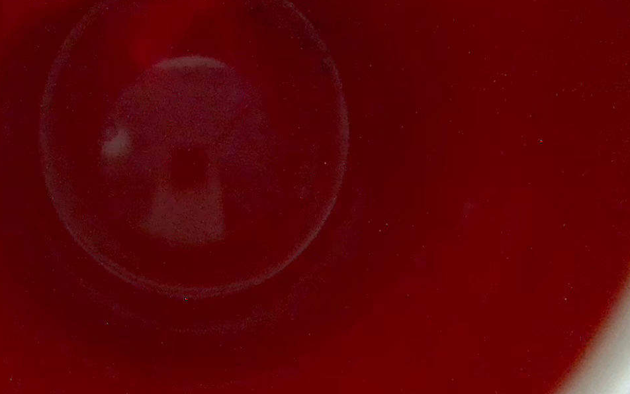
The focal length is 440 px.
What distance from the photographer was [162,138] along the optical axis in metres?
0.108

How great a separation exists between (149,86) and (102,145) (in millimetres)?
19

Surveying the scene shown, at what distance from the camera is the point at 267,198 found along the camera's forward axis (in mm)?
117

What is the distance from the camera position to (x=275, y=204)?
0.386ft

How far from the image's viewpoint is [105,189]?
0.105 meters

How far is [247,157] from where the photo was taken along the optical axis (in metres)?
0.115

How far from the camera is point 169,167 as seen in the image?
0.359ft

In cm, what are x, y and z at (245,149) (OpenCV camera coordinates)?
(-1.9, -1.2, 11.5)

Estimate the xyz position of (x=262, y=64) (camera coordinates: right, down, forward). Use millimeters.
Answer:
(-14, -32, 115)

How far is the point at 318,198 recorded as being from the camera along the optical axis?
0.120 m

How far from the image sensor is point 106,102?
0.104 meters

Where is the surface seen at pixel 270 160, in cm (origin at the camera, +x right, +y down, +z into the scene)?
(-1.2, -0.9, 11.7)

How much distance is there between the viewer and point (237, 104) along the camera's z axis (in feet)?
0.372
